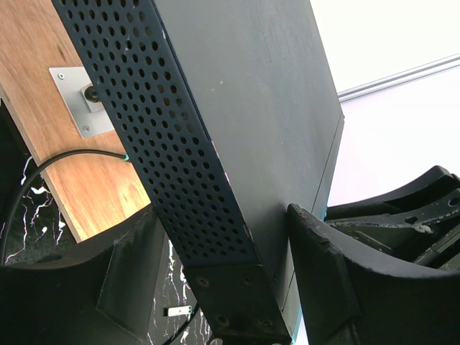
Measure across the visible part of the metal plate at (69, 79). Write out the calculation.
Actual span ≈ 9.8 cm
Opposite edges: (65, 68), (98, 134)
Span in the image = √((98 − 65)² + (134 − 68)²) = 74 px
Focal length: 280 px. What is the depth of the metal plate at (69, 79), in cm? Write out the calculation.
Distance = focal length × actual span ÷ span in the image = 280 × 9.8 ÷ 74 = 37.1 cm
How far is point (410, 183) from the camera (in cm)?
26.7
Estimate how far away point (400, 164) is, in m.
0.830
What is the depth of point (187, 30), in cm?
10.2
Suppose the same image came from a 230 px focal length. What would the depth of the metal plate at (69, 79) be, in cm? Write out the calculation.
Distance = focal length × actual span ÷ span in the image = 230 × 9.8 ÷ 74 = 30.5 cm
